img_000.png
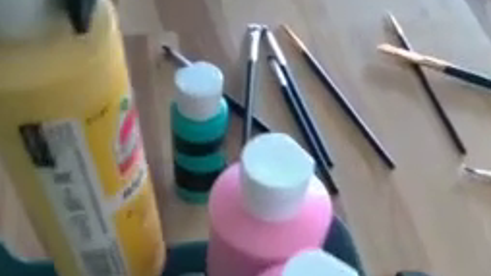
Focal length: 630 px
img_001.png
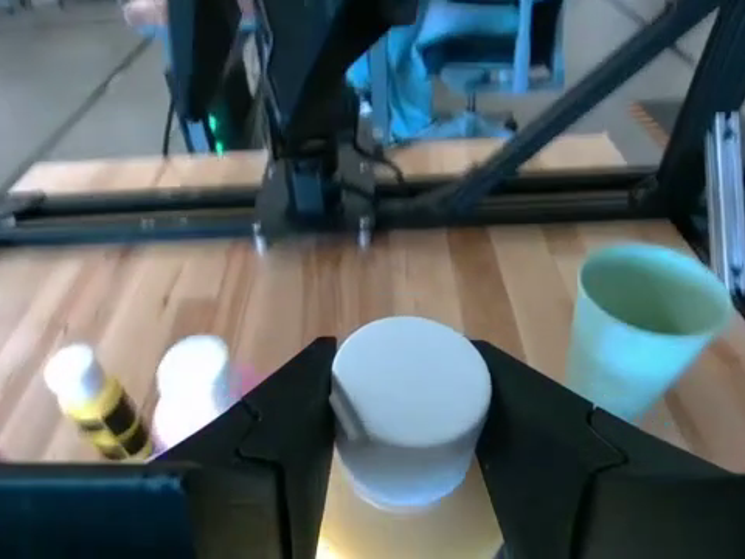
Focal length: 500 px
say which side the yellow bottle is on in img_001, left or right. left
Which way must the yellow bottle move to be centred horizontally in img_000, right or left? right
